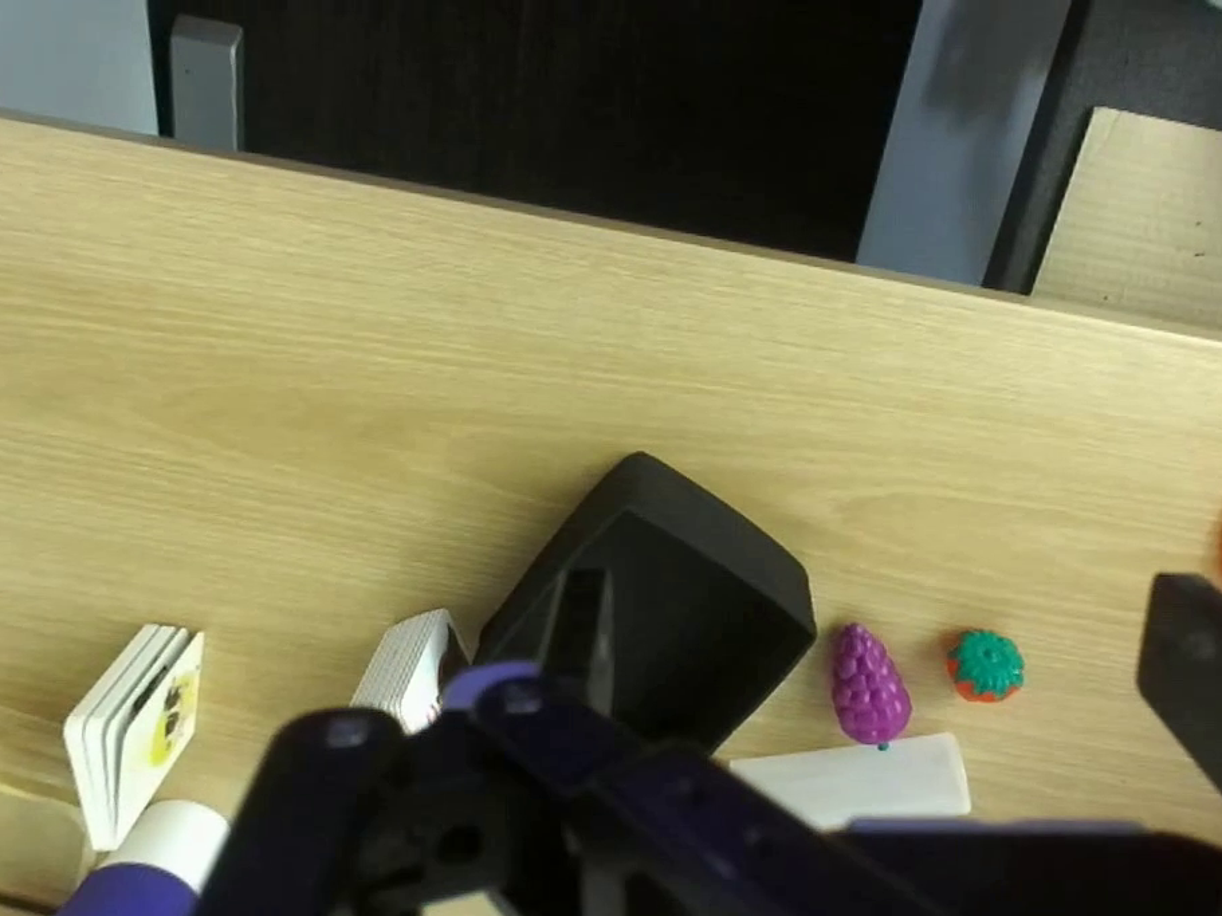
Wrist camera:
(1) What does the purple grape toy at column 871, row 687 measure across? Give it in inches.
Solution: Close to 1.7in.
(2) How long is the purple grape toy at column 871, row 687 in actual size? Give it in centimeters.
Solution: I'd guess 7.6cm.
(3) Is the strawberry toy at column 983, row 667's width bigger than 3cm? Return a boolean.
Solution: True
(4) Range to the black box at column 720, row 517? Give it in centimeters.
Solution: 55.8cm.
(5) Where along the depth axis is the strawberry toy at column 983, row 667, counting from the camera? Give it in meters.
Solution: 0.582m from the camera.
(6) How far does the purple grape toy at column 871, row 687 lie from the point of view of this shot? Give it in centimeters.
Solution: 59.2cm.
